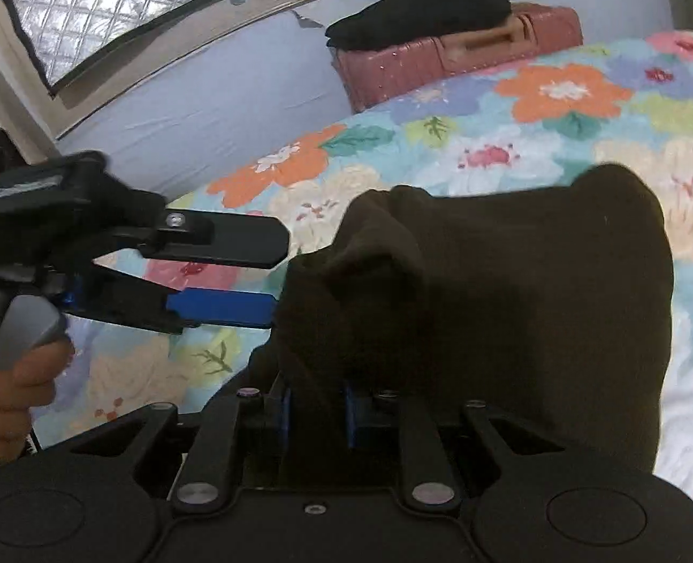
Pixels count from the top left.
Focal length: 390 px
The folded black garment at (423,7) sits 0.504 meters from the camera.
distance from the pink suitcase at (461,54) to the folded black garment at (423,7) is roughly 0.098 meters
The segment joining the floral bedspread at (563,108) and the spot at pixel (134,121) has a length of 0.833 meters.
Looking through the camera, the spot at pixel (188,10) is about 0.634 meters away.
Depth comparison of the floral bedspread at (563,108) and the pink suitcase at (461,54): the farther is the pink suitcase.
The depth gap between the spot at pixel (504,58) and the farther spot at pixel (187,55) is 0.169 meters.
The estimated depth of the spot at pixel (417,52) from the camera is 0.509 meters.
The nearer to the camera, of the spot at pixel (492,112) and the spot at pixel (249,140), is the spot at pixel (492,112).
